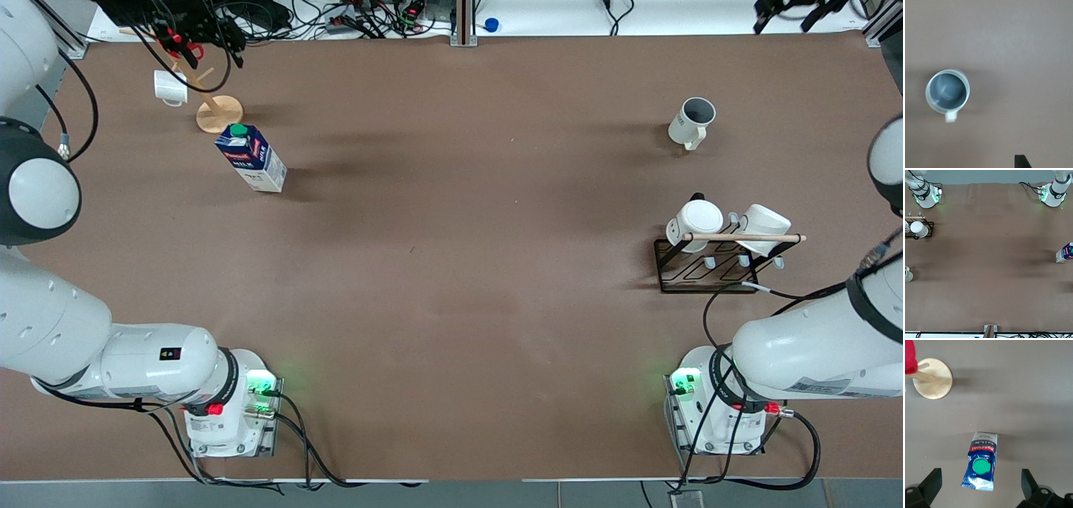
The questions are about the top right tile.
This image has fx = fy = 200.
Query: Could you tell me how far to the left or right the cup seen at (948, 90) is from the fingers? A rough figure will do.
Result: Left: 4 centimetres
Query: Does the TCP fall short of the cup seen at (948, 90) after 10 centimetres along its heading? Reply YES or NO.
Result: YES
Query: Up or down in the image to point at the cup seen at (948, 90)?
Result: Up
